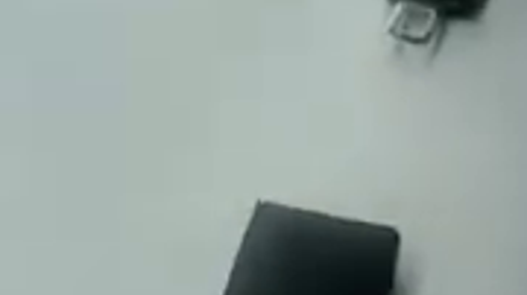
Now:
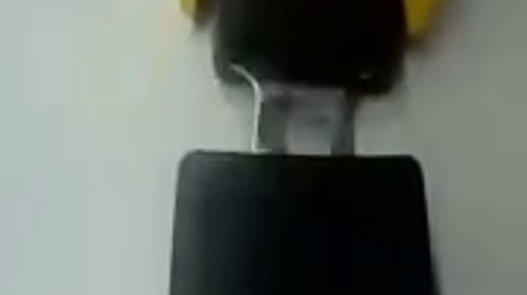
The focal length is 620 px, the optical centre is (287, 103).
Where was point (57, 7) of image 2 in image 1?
[226, 87]
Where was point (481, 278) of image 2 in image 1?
out of view
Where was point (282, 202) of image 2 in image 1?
[315, 245]
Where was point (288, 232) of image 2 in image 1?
[312, 262]
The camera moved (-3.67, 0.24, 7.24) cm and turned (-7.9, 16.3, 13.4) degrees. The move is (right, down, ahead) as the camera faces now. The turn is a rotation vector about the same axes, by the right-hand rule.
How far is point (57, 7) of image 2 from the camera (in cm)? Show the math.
In image 1: (226, 87)
Lens distortion: too large to triangulate
Depth by eye ≈ 19.2 cm
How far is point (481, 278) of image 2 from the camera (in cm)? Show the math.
In image 1: out of view, so can't triangulate
Depth by eye ≈ 14.1 cm
